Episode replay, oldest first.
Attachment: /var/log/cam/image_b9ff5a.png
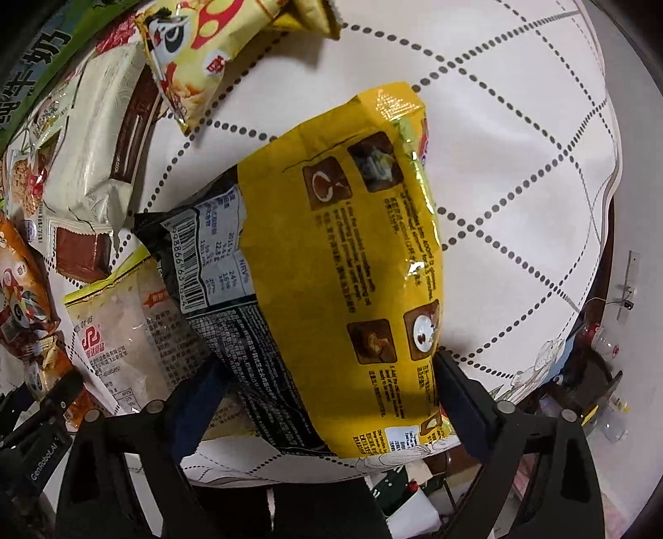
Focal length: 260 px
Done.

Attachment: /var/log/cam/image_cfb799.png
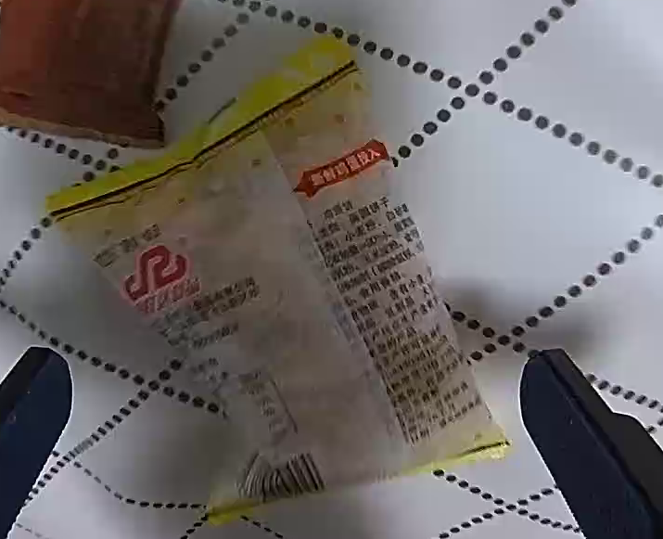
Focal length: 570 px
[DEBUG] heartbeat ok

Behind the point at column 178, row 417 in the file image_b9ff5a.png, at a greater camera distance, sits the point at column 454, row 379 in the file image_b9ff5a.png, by 0.8 in.
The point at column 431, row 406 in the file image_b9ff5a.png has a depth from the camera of 3.4 in.
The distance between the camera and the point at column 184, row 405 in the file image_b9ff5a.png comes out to 2.6 in.
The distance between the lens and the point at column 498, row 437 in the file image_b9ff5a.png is 2.0 in.
